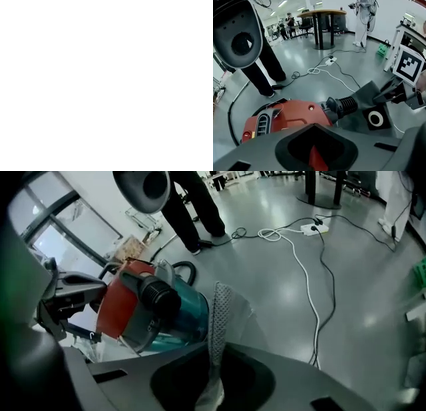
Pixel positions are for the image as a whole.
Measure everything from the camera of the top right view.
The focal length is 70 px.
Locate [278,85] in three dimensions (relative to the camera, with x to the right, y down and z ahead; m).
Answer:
(-0.490, -0.008, 0.726)

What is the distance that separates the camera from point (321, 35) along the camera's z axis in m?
1.293

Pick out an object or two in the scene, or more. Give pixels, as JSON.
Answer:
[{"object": "round table", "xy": [321, 15]}, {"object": "grey dust bag", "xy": [376, 119]}, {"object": "black hose socket", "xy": [343, 106]}]

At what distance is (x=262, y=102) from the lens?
62.6 cm

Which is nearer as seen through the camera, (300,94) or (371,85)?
(371,85)

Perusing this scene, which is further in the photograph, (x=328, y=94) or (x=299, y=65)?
(x=299, y=65)

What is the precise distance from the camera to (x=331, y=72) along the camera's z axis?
2.898 feet

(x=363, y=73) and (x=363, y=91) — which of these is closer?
(x=363, y=91)

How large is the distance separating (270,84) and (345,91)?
0.959 m

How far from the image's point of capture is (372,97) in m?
0.203

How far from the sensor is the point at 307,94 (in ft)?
2.218

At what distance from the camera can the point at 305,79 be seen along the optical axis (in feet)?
2.686

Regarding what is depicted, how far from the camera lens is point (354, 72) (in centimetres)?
87.8

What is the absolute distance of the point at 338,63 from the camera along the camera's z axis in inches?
40.75

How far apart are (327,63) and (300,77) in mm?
468

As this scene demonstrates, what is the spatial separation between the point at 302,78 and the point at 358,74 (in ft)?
2.391

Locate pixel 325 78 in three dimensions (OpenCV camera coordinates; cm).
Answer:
(7.6, -9.0, 82.0)

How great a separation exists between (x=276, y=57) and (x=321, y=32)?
117.0 cm
